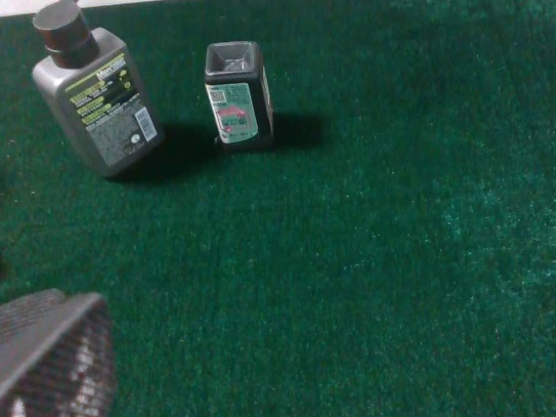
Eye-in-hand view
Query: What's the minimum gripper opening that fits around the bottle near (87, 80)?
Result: About 0.068 meters across.
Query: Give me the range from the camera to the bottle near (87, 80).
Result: The bottle near (87, 80) sits about 0.441 meters away.
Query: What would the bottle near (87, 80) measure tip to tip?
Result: That's around 0.138 meters.
